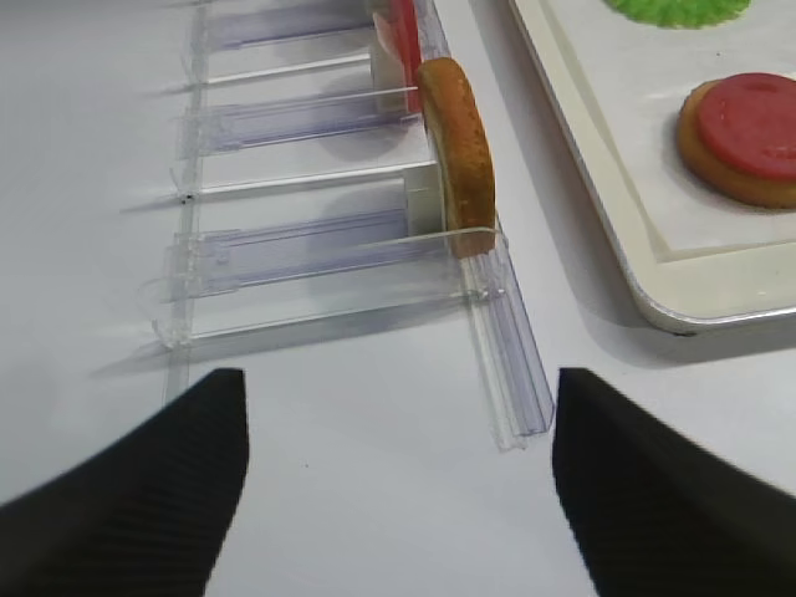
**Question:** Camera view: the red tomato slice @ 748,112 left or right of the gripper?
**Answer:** Right.

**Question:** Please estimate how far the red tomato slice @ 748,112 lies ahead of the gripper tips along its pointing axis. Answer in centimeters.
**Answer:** About 25.9 centimeters.

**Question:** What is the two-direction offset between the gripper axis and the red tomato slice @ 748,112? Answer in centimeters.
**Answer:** Right by 20.3 centimeters, up by 2.5 centimeters.

